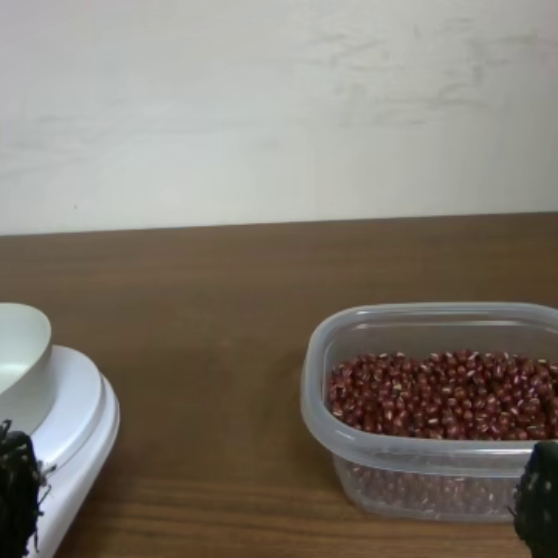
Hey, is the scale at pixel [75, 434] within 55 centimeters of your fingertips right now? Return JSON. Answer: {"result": true}
